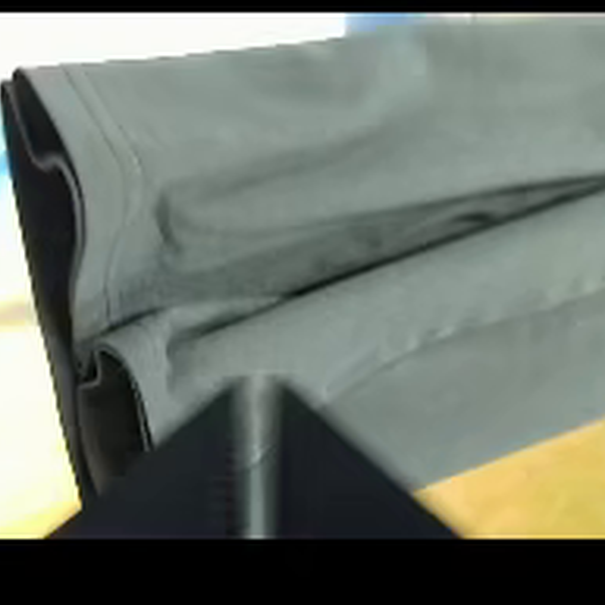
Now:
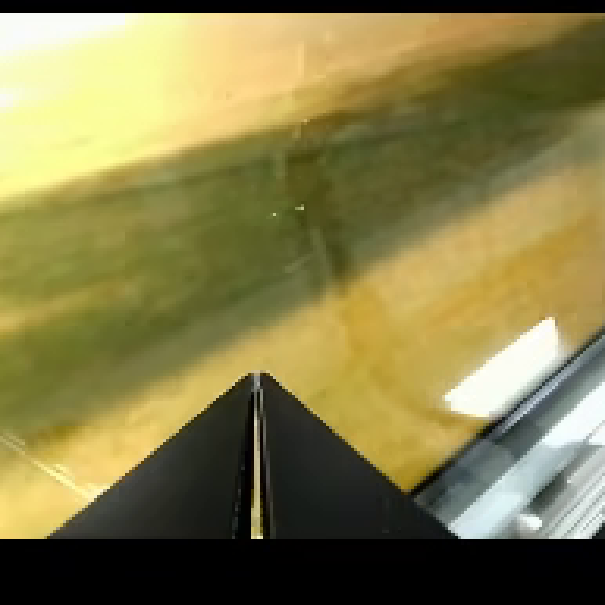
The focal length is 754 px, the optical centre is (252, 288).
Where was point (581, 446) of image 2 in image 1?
out of view
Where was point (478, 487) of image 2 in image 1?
out of view
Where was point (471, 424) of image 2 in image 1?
out of view
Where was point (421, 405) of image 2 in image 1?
out of view
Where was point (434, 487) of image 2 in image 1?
out of view
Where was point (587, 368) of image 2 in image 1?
out of view
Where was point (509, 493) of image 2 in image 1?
out of view
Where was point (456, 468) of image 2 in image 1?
out of view
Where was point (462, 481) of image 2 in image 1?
out of view
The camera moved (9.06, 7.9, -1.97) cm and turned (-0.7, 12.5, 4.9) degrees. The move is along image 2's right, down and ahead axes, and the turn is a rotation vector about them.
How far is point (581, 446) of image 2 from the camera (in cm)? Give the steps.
In image 1: out of view, so can't triangulate
Depth ≈ 69.6 cm
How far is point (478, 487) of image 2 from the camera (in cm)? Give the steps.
In image 1: out of view, so can't triangulate
Depth ≈ 60.7 cm
